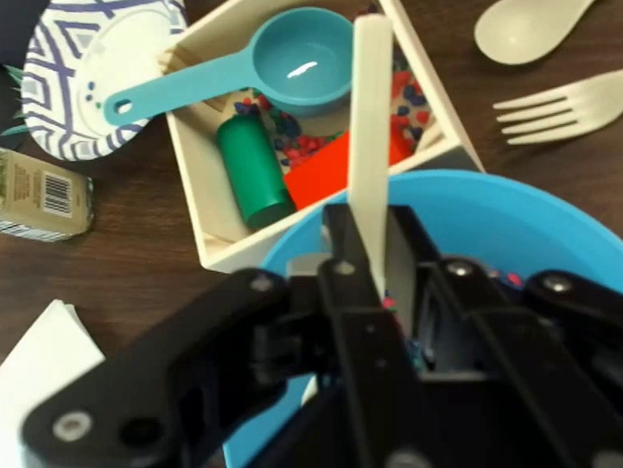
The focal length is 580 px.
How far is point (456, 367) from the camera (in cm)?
11.0
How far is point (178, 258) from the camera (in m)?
0.366
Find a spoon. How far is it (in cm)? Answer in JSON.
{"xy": [527, 22], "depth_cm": 28.5}
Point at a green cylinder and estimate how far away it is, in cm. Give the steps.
Location: (265, 203)
Edges: (229, 179), (277, 161)
Size in pixels = √((277 − 229)² + (179 − 161)²) = 51 px
Actual size ≈ 2.8 cm
Distance from the camera = focal length × actual size / size in pixels = 580 × 2.8 / 51 = 31.8 cm
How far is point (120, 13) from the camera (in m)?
0.439
